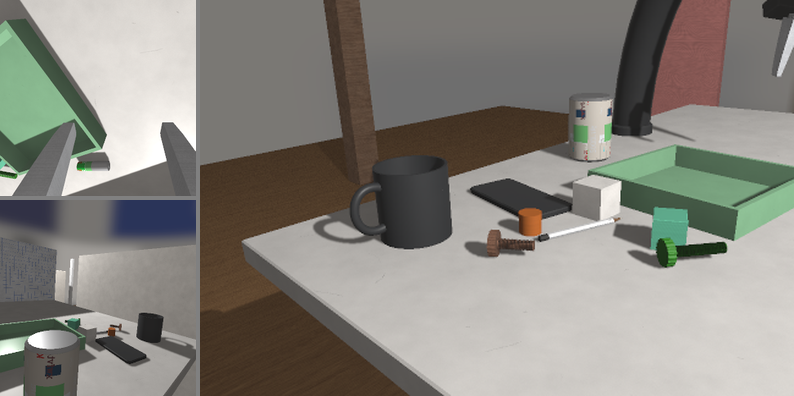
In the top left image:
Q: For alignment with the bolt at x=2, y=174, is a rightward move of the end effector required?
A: No
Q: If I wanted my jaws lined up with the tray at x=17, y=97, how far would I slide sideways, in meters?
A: 0.174 m to the left
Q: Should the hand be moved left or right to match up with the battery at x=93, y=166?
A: Left
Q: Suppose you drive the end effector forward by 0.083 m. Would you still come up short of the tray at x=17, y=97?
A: Yes
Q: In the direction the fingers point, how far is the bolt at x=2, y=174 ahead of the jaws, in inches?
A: 5.6 in
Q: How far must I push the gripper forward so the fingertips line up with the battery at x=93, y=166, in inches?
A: 4.5 in
